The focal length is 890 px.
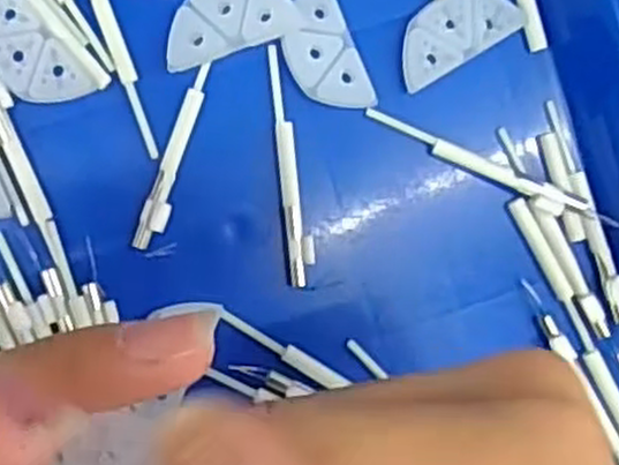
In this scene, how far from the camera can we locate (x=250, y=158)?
25.8 cm

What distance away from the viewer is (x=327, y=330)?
0.263 meters

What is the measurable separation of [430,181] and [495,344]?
54mm

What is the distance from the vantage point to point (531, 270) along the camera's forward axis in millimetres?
272

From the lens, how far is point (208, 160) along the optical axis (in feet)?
0.841

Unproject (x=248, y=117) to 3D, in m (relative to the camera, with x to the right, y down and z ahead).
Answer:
(-0.018, -0.034, 0.258)

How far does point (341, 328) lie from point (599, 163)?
0.309ft

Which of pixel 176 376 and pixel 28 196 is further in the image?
pixel 28 196

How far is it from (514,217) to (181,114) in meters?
0.104

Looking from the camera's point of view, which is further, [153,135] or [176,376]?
[153,135]

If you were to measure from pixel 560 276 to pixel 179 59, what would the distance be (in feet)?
0.427

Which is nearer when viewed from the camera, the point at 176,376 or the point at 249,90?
the point at 176,376

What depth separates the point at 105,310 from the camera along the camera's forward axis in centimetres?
25.3

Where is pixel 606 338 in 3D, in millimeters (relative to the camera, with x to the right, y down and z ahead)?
(89, 32, 272)

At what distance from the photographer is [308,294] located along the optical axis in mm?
261

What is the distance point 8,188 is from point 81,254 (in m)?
0.027

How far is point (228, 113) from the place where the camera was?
0.844ft

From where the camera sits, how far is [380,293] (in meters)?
0.267

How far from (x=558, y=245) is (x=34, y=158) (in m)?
0.156

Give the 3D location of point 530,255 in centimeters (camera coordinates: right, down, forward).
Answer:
(6.7, 0.7, 27.2)

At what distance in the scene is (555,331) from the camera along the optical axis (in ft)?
0.882
